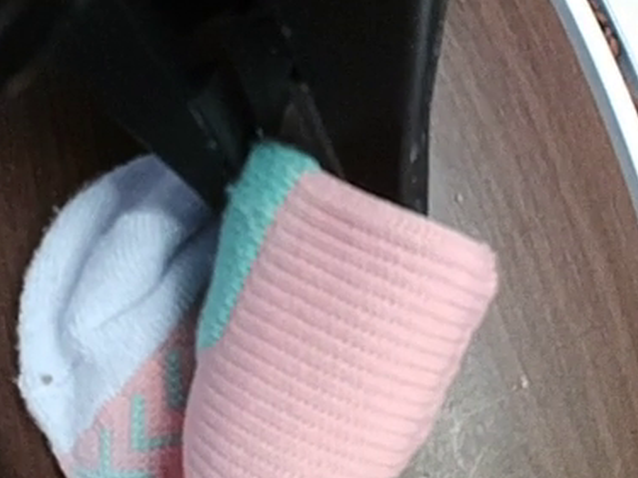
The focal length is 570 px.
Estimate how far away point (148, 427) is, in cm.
9.8
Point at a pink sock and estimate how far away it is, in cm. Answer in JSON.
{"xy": [346, 307], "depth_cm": 7.3}
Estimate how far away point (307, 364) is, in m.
0.07
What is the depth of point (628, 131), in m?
0.15
